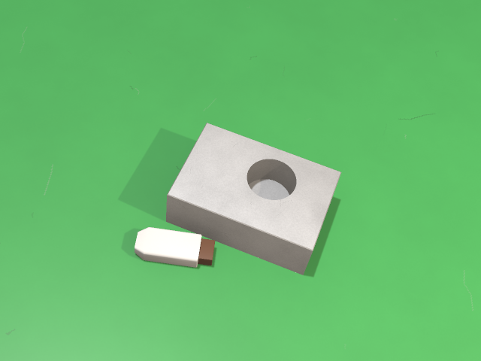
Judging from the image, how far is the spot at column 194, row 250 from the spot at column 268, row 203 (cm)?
5
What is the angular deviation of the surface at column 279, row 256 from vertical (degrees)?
0
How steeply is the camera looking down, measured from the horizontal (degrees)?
54
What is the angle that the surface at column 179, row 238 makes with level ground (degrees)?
0
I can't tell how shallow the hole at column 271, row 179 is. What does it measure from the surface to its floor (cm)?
2
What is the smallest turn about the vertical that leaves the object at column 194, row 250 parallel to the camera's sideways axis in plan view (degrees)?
6
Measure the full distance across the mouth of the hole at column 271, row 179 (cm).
3
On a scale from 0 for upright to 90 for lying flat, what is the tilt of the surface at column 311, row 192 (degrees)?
90
